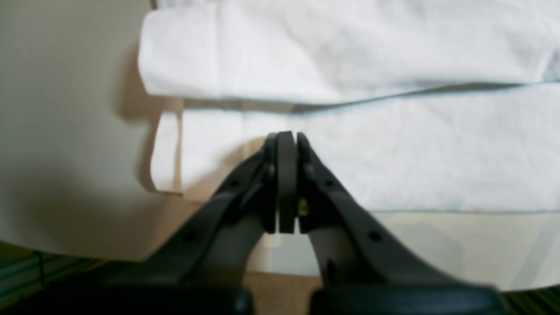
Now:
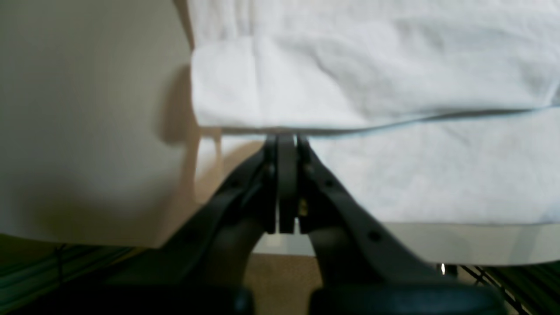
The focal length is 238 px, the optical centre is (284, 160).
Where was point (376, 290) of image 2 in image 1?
on the gripper
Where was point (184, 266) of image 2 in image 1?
on the gripper
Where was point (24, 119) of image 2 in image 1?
out of view
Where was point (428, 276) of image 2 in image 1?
on the gripper
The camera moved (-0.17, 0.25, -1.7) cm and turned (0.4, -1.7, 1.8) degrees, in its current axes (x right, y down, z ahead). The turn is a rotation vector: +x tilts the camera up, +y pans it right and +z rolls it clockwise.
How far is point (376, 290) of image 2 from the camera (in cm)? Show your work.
Same point in image 1: it moves with the camera, so can't triangulate
Estimated depth ≈ 4.0 cm
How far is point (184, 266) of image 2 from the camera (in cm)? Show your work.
Same point in image 1: it moves with the camera, so can't triangulate
Estimated depth ≈ 5.3 cm
